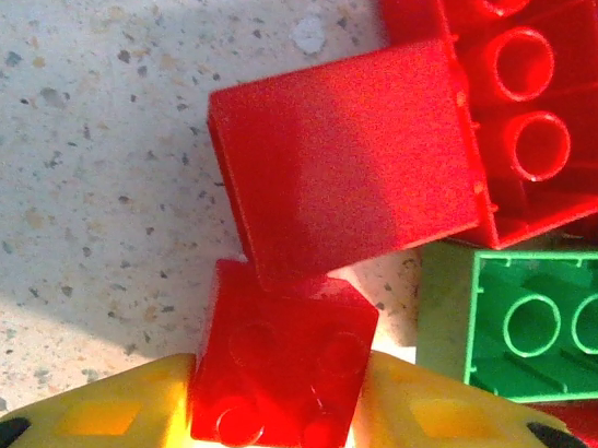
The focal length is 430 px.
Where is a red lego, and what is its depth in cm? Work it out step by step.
Position in the image: (277, 382)
Endpoints: (202, 346), (362, 379)
Apparent span = sqrt((362 - 202)**2 + (379 - 346)**2) = 163 px
Actual span ~ 3.1 cm
Distance from the camera = focal length * actual span / apparent span = 430 * 3.1 / 163 = 8.2 cm
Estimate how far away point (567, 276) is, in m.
0.092
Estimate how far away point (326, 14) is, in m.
0.094
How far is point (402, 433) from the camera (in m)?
0.061
